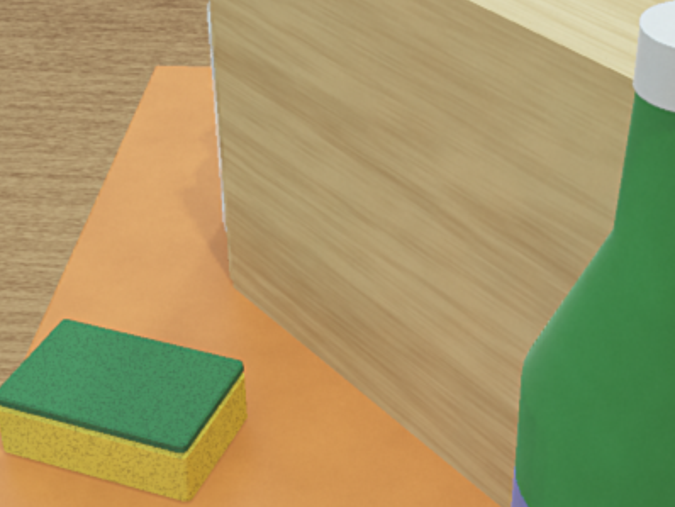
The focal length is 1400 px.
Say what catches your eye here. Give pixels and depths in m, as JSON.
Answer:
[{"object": "bottle", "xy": [645, 431], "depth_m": 0.377}, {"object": "sponge", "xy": [122, 407], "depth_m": 0.635}]

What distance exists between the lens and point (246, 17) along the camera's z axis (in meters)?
0.655

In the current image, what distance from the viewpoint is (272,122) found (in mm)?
671

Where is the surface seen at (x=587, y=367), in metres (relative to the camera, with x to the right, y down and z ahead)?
(0.069, 0.031, 0.383)

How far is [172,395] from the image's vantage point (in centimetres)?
64.1

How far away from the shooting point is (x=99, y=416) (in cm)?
63.1

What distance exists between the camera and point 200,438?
629mm

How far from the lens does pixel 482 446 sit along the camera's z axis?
623 millimetres

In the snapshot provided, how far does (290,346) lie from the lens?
72.8 cm

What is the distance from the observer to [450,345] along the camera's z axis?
0.614 metres
